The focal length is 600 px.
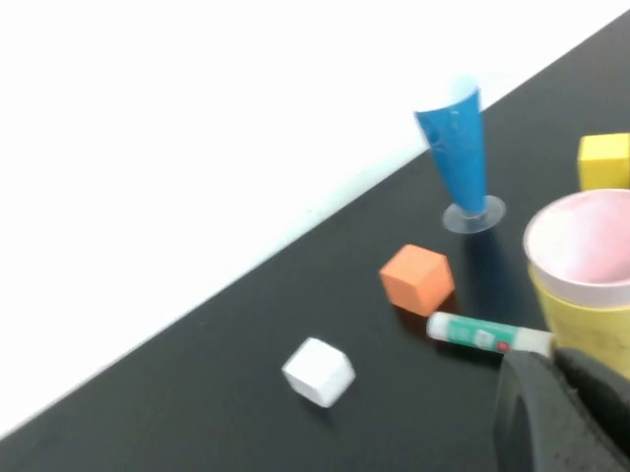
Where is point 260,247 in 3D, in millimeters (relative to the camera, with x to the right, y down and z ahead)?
(-59, 6, 621)

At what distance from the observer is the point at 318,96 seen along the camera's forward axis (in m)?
0.59

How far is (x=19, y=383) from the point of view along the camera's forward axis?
538mm

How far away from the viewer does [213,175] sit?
563mm

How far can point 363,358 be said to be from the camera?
0.46 meters

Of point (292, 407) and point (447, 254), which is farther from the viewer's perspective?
point (447, 254)

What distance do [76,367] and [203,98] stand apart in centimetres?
27.5

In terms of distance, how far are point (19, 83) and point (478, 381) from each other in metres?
0.40

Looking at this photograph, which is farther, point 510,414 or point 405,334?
point 405,334

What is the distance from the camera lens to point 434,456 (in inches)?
14.68

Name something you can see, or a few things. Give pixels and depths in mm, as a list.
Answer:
- glue stick [487,335]: 405 mm
- yellow cup [591,325]: 316 mm

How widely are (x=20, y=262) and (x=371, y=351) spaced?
0.983 feet

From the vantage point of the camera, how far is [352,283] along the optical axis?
1.762 ft

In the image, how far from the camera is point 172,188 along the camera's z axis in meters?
0.55

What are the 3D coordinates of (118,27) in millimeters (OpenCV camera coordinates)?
(-156, -169, 474)

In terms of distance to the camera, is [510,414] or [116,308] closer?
[510,414]

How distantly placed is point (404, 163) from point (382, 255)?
0.16m

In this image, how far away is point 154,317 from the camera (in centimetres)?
58.6
